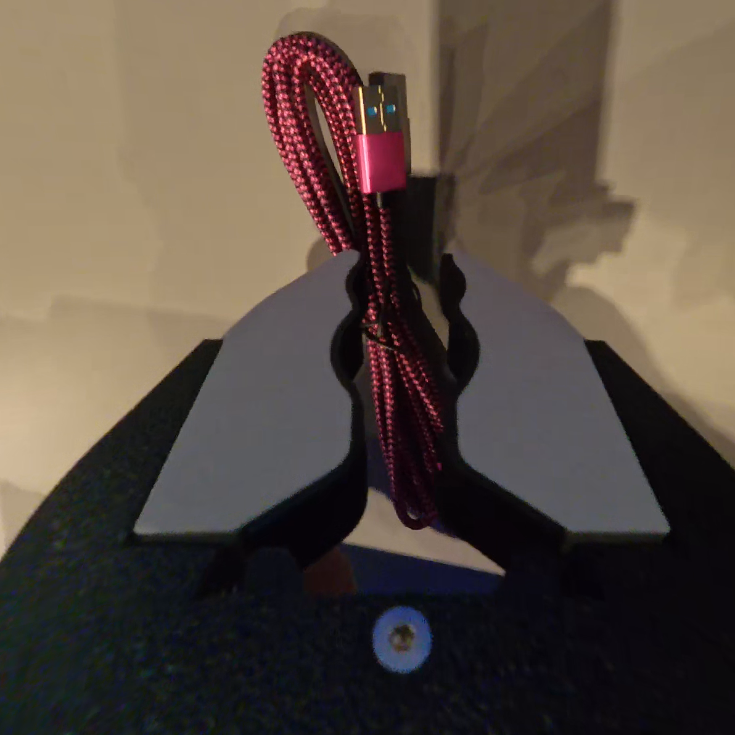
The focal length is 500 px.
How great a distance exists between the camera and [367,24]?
133 mm

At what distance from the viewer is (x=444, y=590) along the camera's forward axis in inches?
8.69

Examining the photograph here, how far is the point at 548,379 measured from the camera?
8.4 cm

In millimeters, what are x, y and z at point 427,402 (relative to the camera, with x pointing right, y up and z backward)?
(21, -10, -170)

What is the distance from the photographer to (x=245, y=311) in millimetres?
184

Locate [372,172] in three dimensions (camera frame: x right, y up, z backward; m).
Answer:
(0.002, 0.057, -0.134)

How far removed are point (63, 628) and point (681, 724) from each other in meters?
0.061

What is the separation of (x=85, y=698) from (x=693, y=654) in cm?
5.7

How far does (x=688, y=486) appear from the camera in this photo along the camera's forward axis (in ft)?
0.221

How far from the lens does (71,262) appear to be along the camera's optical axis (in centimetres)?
18.9

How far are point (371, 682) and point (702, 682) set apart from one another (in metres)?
0.031

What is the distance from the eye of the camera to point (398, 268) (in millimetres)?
157

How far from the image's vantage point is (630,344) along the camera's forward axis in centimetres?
15.9

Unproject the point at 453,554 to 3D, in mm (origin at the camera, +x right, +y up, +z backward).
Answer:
(37, -72, -212)

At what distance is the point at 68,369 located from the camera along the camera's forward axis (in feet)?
0.692
